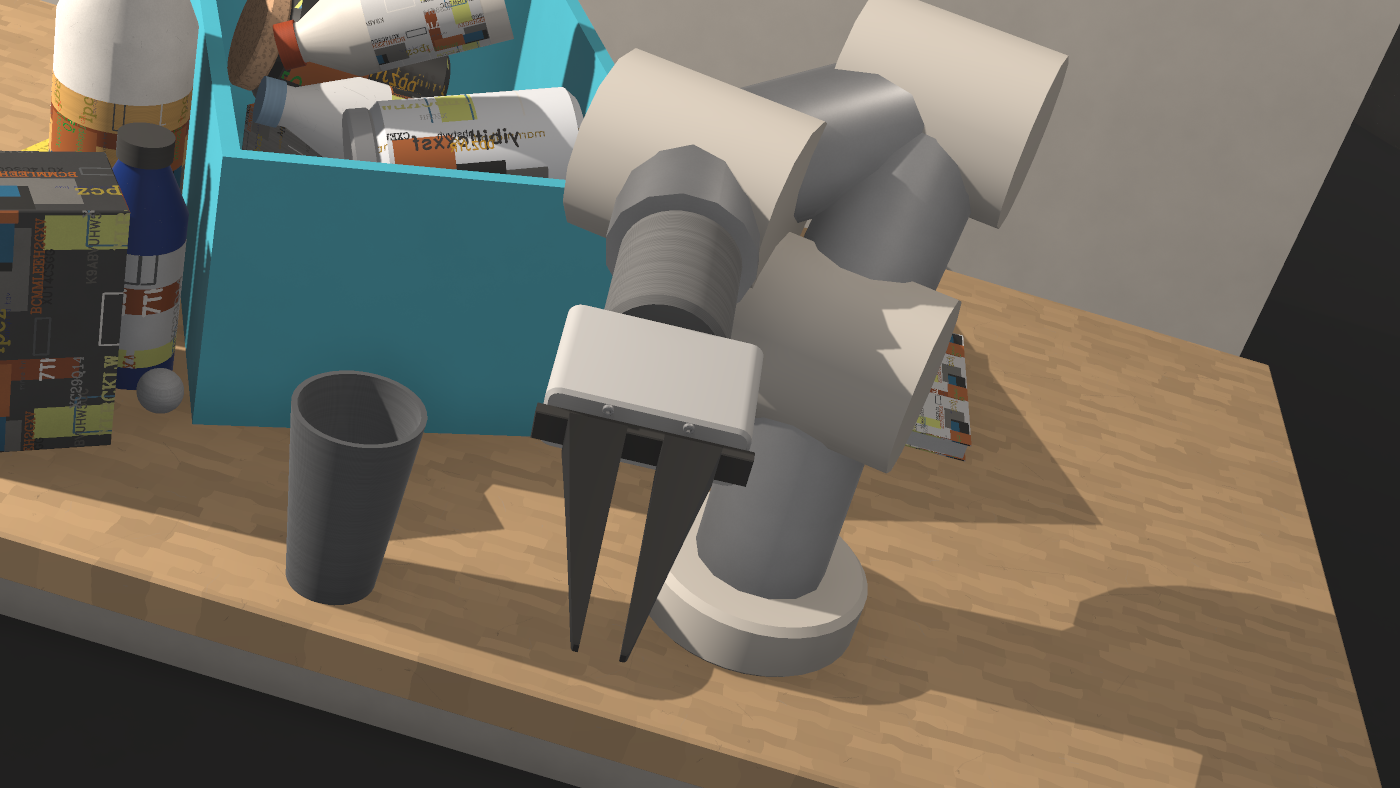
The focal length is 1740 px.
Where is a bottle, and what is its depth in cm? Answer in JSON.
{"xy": [388, 32], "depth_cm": 110.4}
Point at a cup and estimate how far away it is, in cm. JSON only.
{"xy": [347, 480], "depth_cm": 83.8}
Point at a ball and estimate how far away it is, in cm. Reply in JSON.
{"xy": [160, 390], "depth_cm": 97.2}
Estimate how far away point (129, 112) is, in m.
0.967
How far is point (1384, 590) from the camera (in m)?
2.657
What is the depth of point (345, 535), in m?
0.860
